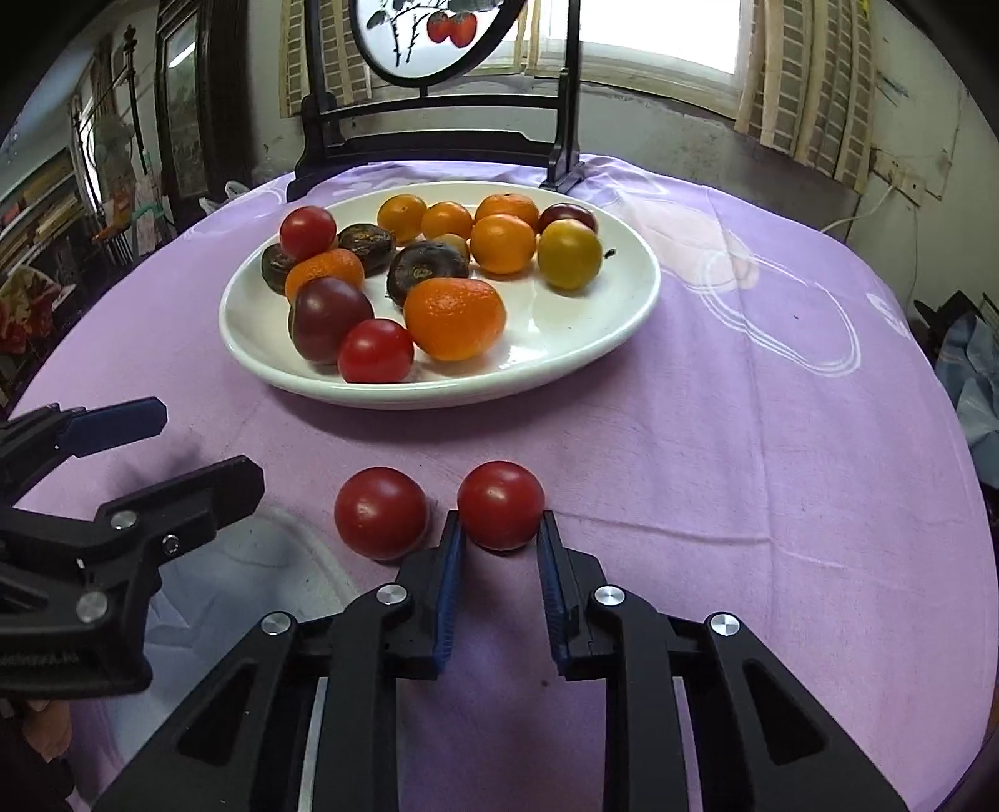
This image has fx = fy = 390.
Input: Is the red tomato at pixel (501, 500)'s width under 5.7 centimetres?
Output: yes
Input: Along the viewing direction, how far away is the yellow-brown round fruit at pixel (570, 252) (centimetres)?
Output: 19.1
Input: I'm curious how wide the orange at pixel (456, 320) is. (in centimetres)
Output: 4.2
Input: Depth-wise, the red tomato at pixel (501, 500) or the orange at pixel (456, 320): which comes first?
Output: red tomato
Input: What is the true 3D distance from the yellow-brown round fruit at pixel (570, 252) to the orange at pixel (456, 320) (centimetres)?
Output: 8.9
